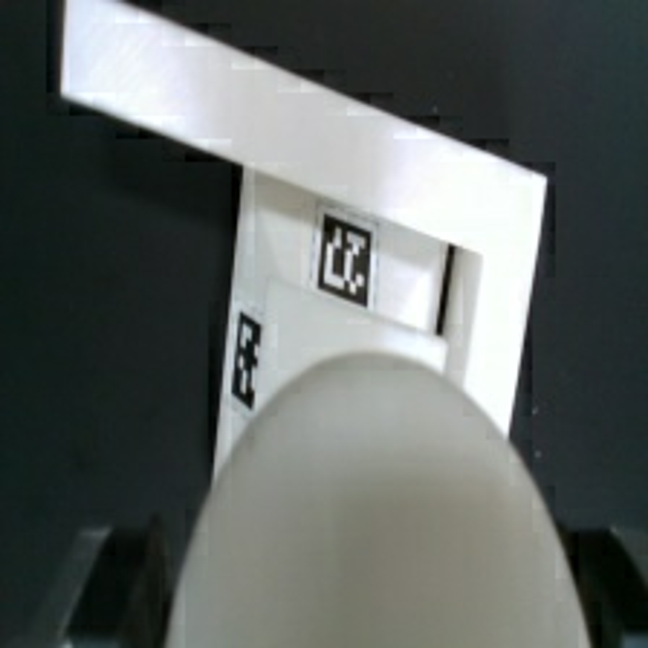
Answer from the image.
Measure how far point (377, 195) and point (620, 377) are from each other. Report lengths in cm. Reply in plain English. A string stretched from point (377, 195) to point (620, 377) would measure 13.4 cm.
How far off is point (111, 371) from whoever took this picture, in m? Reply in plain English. In camera coordinates, point (111, 371) has a depth of 0.196 m.
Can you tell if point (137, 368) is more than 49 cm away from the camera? No.
